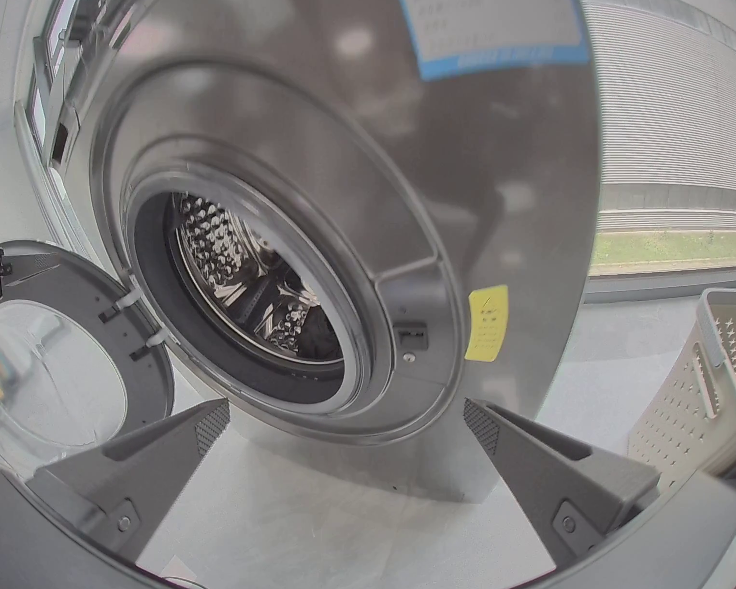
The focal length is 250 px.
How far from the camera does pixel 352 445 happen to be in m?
0.317

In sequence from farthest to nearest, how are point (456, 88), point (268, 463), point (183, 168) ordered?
point (268, 463), point (183, 168), point (456, 88)

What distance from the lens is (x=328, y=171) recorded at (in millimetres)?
114

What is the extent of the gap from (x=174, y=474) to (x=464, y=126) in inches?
6.16

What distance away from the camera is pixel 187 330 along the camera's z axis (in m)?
0.321

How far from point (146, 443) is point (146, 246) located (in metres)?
0.296

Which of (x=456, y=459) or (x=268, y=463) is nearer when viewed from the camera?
(x=456, y=459)

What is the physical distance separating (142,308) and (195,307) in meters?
0.086

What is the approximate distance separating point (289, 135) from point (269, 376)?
13.70 inches

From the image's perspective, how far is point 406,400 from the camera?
219 mm

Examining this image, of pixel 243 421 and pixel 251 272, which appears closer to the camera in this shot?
pixel 243 421

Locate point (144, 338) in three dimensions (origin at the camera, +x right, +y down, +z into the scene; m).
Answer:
(-0.334, 0.074, 0.293)

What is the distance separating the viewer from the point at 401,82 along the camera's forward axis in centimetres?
7.7

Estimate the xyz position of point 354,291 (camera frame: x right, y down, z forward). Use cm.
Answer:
(-0.8, -0.2, 16.1)

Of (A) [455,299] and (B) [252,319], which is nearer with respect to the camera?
(A) [455,299]

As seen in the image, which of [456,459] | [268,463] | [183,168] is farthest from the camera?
[268,463]

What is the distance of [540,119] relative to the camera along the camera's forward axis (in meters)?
0.071

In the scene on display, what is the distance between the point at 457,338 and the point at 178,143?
22.6 cm

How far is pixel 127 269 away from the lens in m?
0.267

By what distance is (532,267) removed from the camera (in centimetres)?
10.8

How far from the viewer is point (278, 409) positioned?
1.199ft

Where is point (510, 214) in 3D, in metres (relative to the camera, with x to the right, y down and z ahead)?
(0.061, -0.033, 0.098)

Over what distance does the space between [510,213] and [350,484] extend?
1.937 feet
